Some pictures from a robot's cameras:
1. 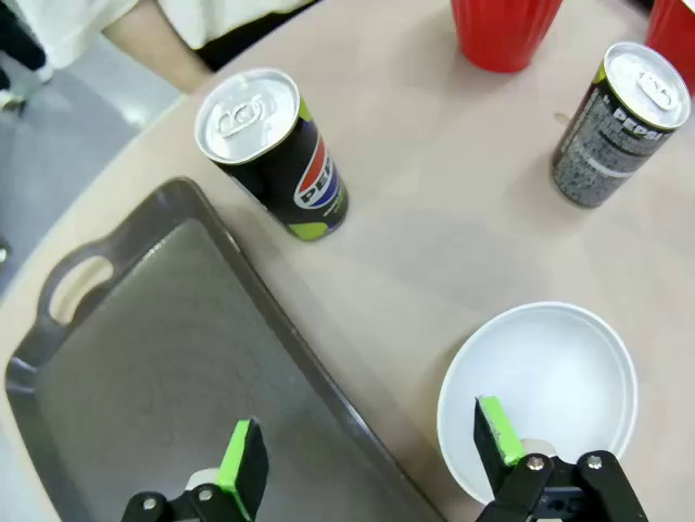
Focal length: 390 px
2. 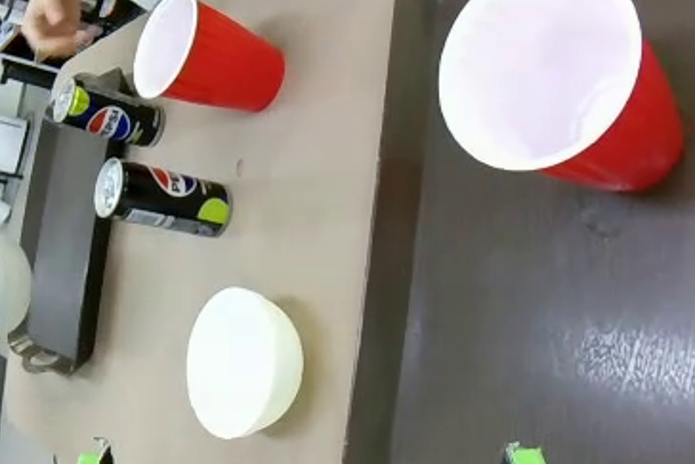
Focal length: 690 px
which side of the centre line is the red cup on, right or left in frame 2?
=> Left
